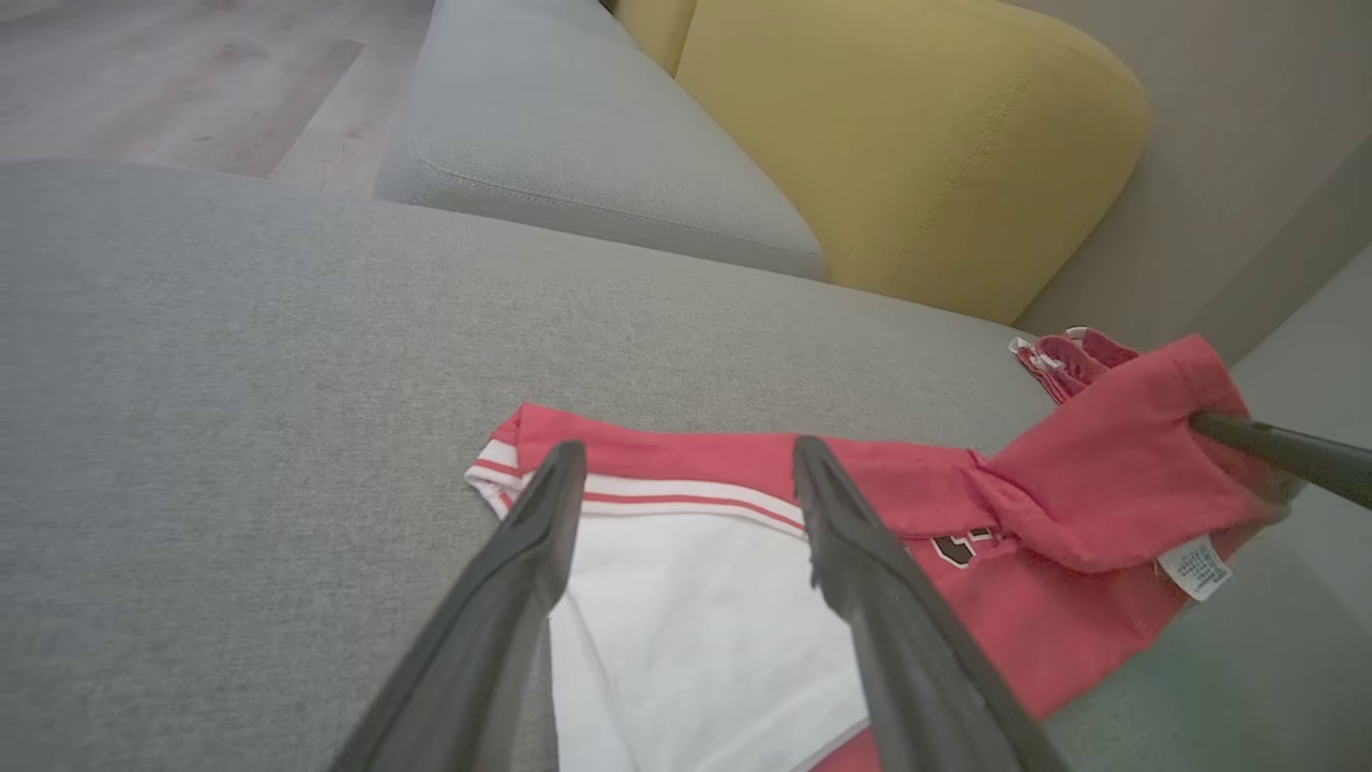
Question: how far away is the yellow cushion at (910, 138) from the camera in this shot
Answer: Approximately 67.3 cm.

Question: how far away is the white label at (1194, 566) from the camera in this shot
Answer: Approximately 25.6 cm.

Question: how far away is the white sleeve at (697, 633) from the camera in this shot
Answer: Approximately 18.4 cm.

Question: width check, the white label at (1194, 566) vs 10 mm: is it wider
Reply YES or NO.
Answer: YES.

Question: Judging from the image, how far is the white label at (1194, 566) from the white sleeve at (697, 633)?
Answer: Approximately 26.7 cm.

